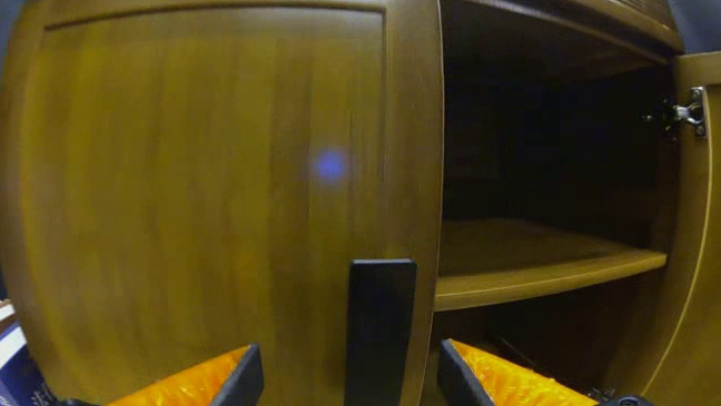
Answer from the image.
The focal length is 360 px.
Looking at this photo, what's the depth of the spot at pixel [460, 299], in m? ~0.207 meters
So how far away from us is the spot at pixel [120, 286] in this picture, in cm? ~17.0 centimeters
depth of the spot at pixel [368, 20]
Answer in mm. ~178 millimeters
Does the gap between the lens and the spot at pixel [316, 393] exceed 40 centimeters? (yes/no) no
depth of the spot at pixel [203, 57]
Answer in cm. ~16.3 centimeters
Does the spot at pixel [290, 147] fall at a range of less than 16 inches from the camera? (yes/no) yes
